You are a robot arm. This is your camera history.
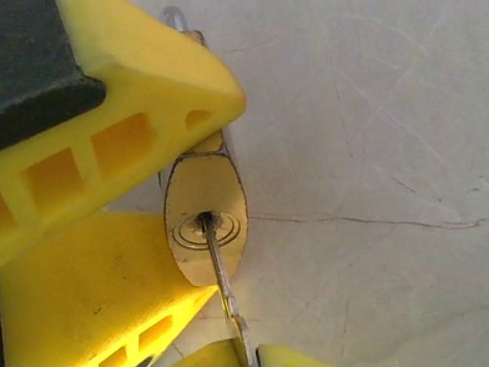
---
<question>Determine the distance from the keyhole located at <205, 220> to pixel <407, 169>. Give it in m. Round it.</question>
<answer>~0.05 m</answer>
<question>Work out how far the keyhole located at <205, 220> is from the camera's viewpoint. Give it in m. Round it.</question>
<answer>About 0.10 m from the camera.</answer>
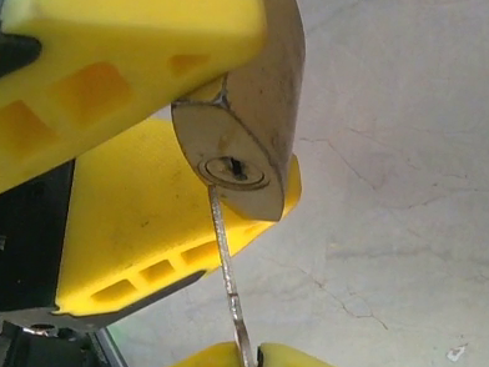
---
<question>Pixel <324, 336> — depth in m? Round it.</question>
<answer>0.28 m from the camera.</answer>
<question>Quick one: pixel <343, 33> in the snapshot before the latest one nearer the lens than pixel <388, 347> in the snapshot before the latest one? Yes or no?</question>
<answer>no</answer>
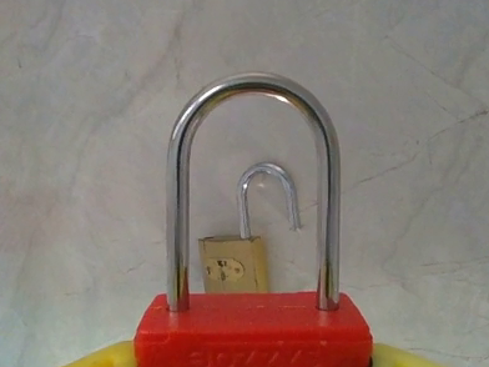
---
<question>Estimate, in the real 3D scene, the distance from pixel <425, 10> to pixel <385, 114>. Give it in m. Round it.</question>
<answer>That's roughly 0.05 m.</answer>
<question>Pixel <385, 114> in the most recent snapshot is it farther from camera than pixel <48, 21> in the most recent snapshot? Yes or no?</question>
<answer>no</answer>
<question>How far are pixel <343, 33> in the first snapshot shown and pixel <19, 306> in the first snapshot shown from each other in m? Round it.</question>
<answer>About 0.11 m apart.</answer>
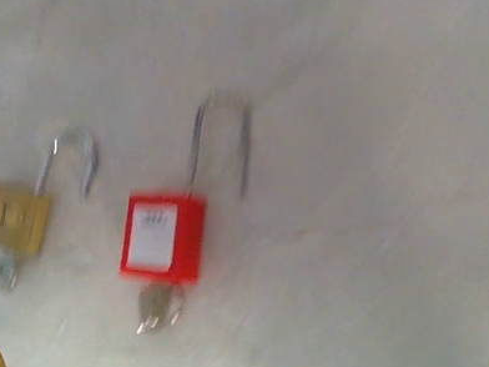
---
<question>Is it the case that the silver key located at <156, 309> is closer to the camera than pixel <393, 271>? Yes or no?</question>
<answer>no</answer>
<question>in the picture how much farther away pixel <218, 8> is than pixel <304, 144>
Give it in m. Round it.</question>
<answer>My estimate is 0.04 m.</answer>
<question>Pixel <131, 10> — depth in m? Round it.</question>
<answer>Depth: 0.31 m.</answer>
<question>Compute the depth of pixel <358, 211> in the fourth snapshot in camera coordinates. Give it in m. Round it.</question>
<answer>The depth is 0.23 m.</answer>
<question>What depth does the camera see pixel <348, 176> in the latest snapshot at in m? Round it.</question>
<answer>About 0.24 m.</answer>
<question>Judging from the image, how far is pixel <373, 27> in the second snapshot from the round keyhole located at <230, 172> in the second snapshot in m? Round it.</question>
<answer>The distance is about 0.29 m.</answer>
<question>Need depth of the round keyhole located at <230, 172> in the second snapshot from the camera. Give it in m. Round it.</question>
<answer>The round keyhole located at <230, 172> in the second snapshot sits about 0.10 m away.</answer>
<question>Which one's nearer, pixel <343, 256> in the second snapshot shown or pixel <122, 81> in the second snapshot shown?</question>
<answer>Pixel <122, 81> in the second snapshot shown, by the look of it.</answer>
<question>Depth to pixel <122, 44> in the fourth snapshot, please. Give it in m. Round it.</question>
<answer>About 0.31 m.</answer>
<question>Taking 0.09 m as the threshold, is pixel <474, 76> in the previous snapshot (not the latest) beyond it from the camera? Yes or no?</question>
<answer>yes</answer>
